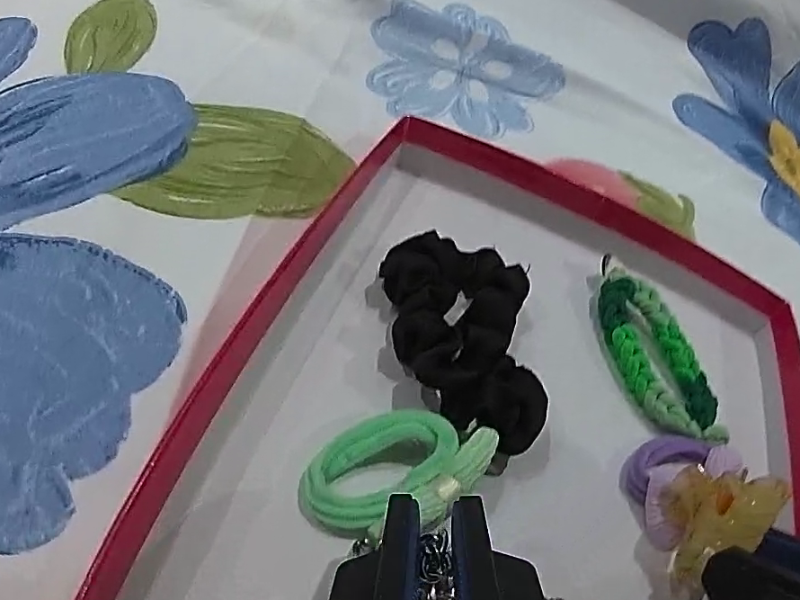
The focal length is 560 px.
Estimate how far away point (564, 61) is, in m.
0.30
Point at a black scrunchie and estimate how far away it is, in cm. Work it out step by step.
Position in the image: (424, 273)
Edges: (398, 357), (512, 334)
Apparent size = sqrt((512 - 398)^2 + (357 - 334)^2) = 116 px
Real size: about 4.0 cm
Depth = focal length * real size / apparent size = 560 * 4.0 / 116 = 19.3 cm
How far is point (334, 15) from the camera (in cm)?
25.6
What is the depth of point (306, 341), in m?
0.17
